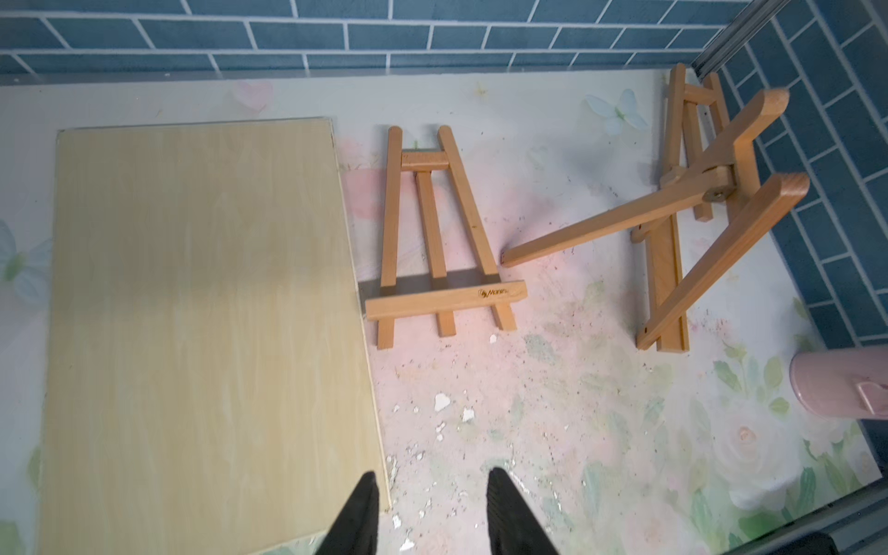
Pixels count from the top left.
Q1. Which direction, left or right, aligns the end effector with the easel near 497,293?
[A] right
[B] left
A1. A

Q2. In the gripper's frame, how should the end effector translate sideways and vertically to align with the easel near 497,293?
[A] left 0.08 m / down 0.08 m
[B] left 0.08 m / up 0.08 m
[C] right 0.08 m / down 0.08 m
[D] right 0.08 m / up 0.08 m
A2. C

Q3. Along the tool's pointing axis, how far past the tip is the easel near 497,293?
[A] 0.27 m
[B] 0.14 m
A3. A

